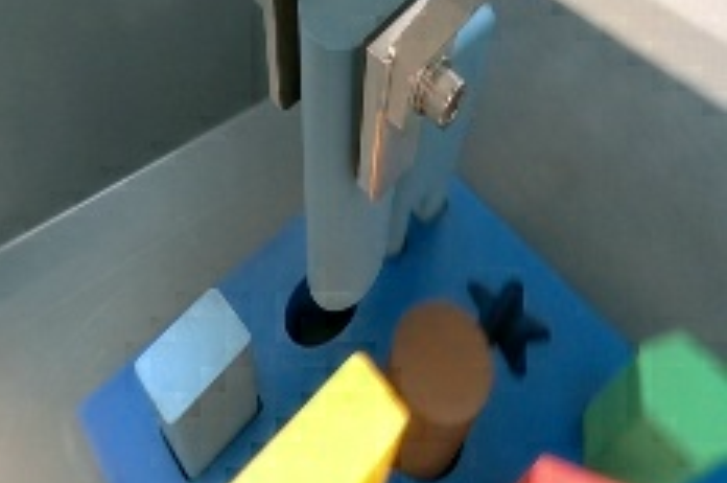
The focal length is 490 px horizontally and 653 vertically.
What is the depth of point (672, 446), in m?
0.184
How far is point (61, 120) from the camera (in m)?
0.323
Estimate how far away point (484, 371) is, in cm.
19.2
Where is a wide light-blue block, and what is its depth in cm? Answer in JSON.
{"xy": [198, 377], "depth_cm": 18.6}
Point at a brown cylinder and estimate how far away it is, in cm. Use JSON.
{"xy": [440, 362], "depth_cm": 19.3}
